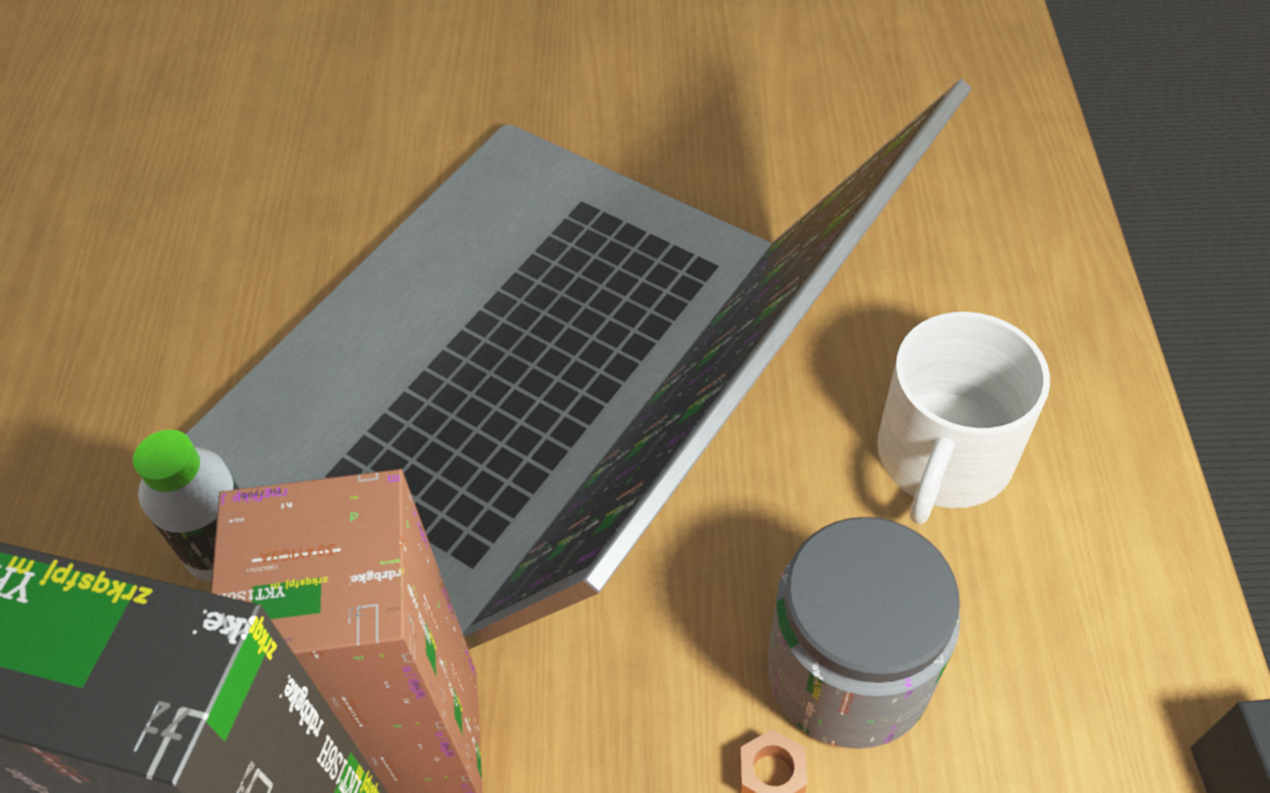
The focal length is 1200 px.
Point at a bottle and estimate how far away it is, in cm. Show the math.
Position in the image: (183, 495)
Endpoints: (156, 526), (228, 472)
Size in pixels = sqrt((228 - 156)^2 + (526 - 472)^2) = 90 px
True size ≈ 4.5 cm
Distance from the camera = focal length * true size / size in pixels = 1200 * 4.5 / 90 = 60.0 cm
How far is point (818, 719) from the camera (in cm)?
59.4
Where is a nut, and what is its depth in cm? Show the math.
Position in the image: (777, 749)
Endpoints: (740, 761), (805, 761)
Size in pixels = 805 - 740 = 65 px
True size ≈ 3.2 cm
Distance from the camera = focal length * true size / size in pixels = 1200 * 3.2 / 65 = 59.1 cm
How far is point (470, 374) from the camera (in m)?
0.746
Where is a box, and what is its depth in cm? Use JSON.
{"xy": [361, 619], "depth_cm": 43.7}
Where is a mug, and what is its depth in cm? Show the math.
Position in the image: (964, 392)
Endpoints: (939, 506), (987, 315)
Size in pixels = sqrt((987 - 939)^2 + (506 - 315)^2) = 197 px
True size ≈ 11.2 cm
Distance from the camera = focal length * true size / size in pixels = 1200 * 11.2 / 197 = 68.2 cm
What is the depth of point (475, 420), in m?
0.726
